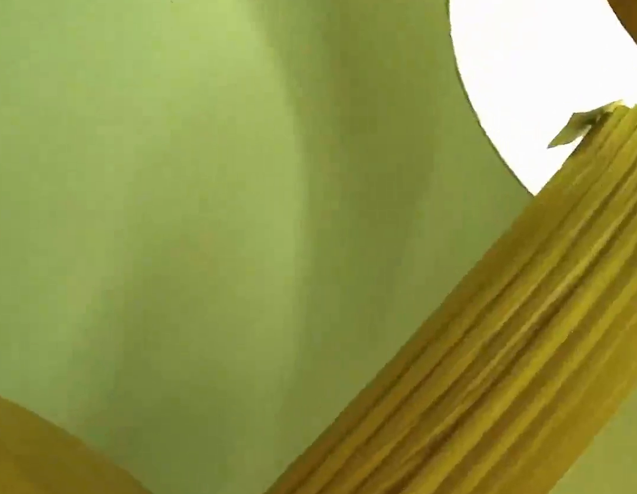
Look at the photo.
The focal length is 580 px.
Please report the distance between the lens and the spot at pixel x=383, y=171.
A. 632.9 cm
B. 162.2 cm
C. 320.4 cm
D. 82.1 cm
D. 82.1 cm
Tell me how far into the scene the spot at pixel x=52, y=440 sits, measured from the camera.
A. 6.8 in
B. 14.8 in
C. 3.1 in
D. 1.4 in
B. 14.8 in
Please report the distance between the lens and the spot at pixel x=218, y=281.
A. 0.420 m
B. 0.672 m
B. 0.672 m
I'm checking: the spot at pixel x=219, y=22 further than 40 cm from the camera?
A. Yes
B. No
A. Yes
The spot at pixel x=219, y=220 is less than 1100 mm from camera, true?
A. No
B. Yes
B. Yes
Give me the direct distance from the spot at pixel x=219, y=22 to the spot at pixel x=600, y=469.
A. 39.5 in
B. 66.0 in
A. 39.5 in
